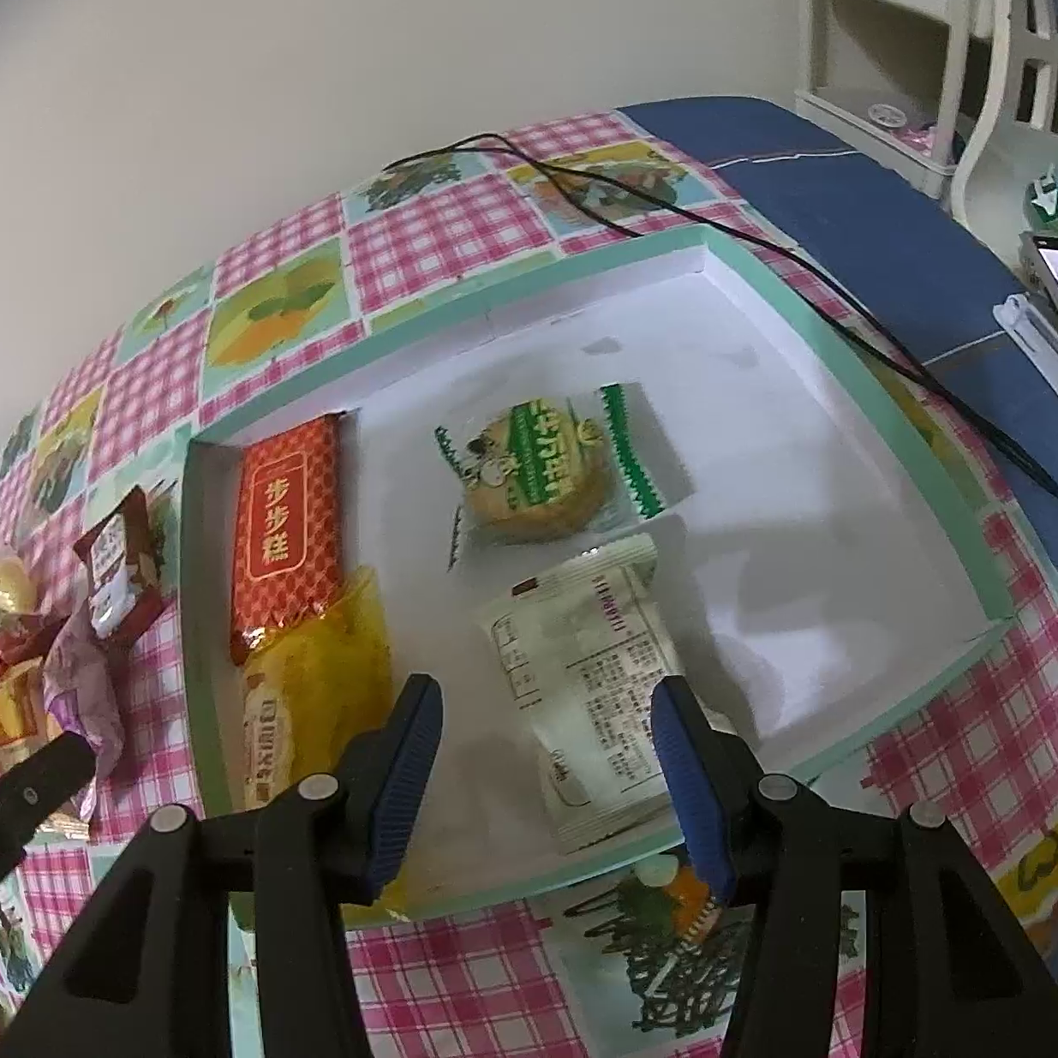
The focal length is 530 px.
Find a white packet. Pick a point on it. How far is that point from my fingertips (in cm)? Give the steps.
Where the fingertips would meet: pixel (544, 693), depth ≈ 12.9 cm
White packet: pixel (580, 634), depth ≈ 16.2 cm
Ahead = object depth − fingertip depth = 16.2 − 12.9 = 3.3 cm
Right of the fingertips ≈ 1.1 cm
Down from the fingertips ≈ -1.0 cm
Straight-line distance = √(ahead² + right² + down²) = √(3.3² + 1.1² + (-1.0)²) = 3.6 cm
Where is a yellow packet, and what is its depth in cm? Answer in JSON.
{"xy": [318, 684], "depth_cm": 14.3}
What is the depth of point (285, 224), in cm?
36.0
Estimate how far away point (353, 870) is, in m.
0.06
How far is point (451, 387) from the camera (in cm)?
23.9
